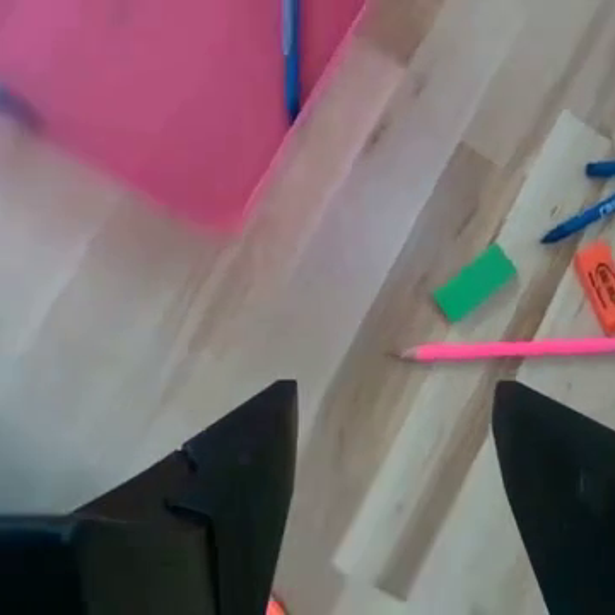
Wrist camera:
If a robot asked for the item further left, in the camera's view, chose wrongly, which did it take, the orange eraser at (x=603, y=286) or the green eraser at (x=474, y=281)?
[A] the green eraser
[B] the orange eraser
=> B
Which way should I push the green eraser at (x=474, y=281) to get it closer to the orange eraser at (x=603, y=286): right or left, from the camera's view?
[A] right
[B] left
=> A
